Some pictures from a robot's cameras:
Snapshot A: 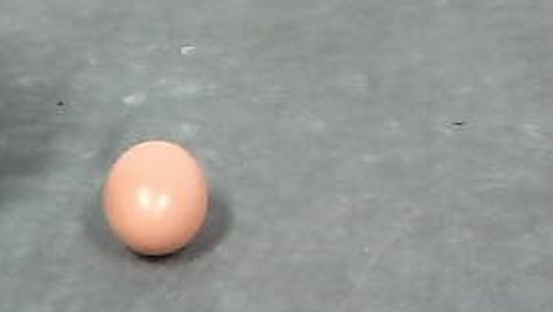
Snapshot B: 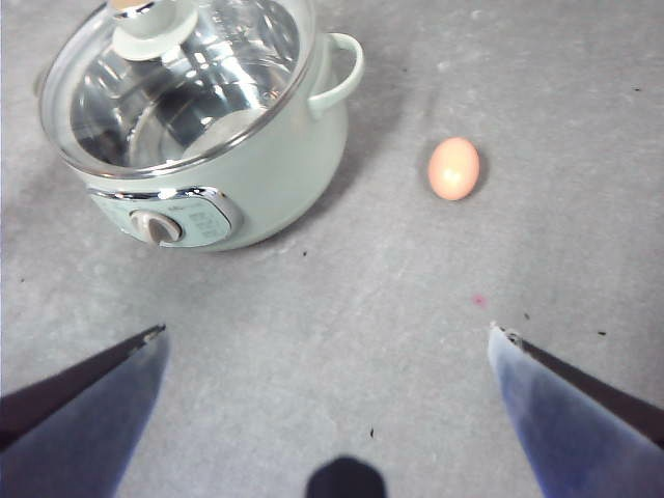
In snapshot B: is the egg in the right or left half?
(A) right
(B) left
(A) right
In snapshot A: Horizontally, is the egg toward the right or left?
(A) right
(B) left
(B) left
